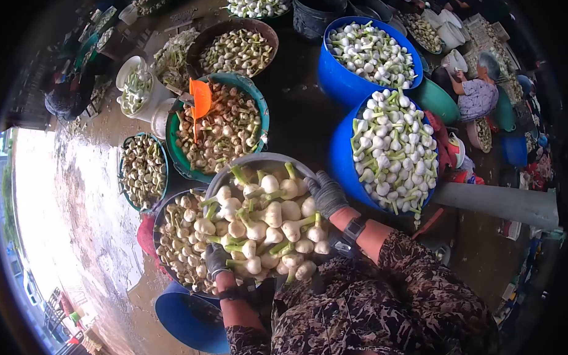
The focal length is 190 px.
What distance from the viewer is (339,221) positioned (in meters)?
0.406

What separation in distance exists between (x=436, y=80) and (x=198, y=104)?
161.2cm

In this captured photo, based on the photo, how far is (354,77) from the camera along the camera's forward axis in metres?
0.781

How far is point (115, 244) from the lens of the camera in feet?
4.143

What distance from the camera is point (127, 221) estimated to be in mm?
1231

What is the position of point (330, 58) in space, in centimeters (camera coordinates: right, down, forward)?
(23.3, -60.5, 80.4)

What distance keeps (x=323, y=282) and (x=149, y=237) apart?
3.914 feet

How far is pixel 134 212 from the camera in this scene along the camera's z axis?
3.977ft

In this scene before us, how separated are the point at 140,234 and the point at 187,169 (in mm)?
777

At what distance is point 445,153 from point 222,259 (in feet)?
3.845

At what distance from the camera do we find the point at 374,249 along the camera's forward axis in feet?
1.099

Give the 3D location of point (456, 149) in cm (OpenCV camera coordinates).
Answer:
(108.4, -19.1, 80.9)

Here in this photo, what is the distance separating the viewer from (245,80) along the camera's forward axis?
80.7cm

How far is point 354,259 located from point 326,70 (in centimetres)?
95.6

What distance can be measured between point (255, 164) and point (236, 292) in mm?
335

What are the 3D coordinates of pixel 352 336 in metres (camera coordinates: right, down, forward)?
(0.084, 0.194, 0.158)

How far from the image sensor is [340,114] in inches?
43.38

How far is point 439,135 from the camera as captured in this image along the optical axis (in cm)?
82.0
